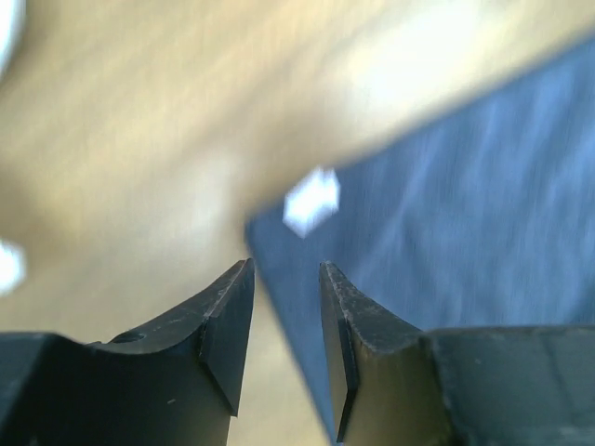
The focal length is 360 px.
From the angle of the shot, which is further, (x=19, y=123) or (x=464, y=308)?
(x=464, y=308)

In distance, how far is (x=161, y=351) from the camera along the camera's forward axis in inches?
2.33

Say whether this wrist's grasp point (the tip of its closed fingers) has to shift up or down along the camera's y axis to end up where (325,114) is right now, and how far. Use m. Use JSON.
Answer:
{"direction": "up", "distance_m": 0.076}

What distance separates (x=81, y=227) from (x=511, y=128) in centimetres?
23.8

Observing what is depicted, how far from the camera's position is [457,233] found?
0.205 m

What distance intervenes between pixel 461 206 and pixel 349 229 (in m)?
0.065

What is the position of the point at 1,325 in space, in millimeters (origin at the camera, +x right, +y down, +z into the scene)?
(-162, 53, 195)

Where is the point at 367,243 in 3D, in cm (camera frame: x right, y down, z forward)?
(3.7, 0.9, 20.2)

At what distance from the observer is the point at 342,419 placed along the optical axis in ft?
0.266

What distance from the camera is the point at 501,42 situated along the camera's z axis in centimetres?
19.1

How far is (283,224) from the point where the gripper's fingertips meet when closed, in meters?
0.052

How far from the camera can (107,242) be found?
193 millimetres

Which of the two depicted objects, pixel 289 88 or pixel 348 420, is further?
pixel 289 88

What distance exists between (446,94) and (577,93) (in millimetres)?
74

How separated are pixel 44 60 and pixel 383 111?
0.563ft

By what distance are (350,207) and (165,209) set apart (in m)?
0.099

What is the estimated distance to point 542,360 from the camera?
3.2 centimetres

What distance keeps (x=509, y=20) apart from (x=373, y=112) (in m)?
0.086

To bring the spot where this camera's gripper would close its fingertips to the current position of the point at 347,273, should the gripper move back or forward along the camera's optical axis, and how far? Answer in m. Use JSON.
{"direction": "forward", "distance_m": 0.055}

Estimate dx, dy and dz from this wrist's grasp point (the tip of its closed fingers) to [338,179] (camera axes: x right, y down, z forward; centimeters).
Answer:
(2.7, -4.2, 4.7)

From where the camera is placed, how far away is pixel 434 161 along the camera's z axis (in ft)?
0.648

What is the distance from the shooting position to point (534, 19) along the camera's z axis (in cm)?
19.0

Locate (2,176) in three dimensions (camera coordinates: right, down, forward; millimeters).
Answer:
(-152, -27, 183)

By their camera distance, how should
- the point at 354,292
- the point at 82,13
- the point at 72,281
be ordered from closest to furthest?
1. the point at 354,292
2. the point at 82,13
3. the point at 72,281

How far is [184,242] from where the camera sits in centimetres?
19.6

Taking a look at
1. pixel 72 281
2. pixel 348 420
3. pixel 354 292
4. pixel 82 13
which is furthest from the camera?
pixel 72 281

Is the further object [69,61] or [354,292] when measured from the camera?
[69,61]
